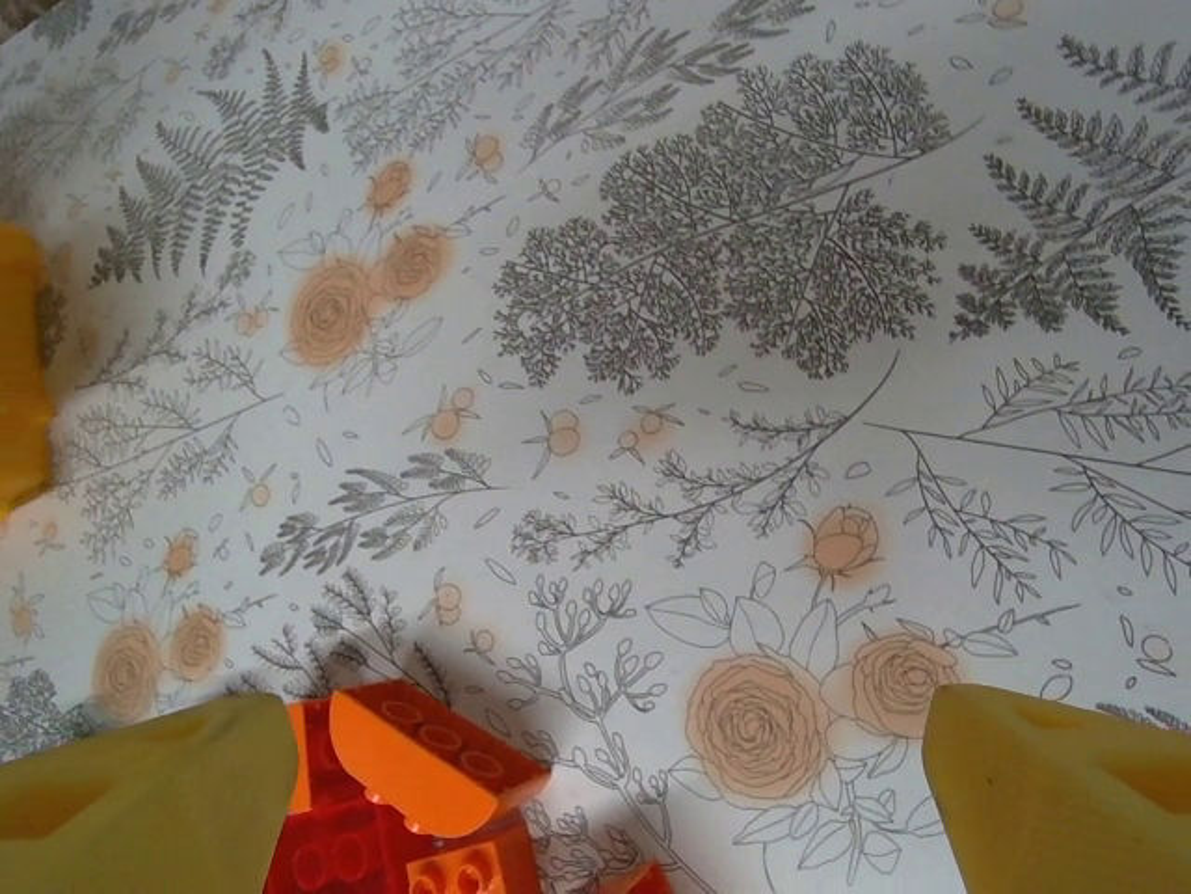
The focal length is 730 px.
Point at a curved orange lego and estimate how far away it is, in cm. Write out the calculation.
Pixel: (423, 762)
Endpoints: (396, 808), (455, 713)
Size in the image = √((455 - 396)² + (808 - 713)²) = 112 px
True size ≈ 3.3 cm
Depth = focal length × true size / size in the image = 730 × 3.3 / 112 = 21.5 cm
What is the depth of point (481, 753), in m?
0.21
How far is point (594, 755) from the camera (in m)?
0.22
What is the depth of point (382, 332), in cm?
27.9
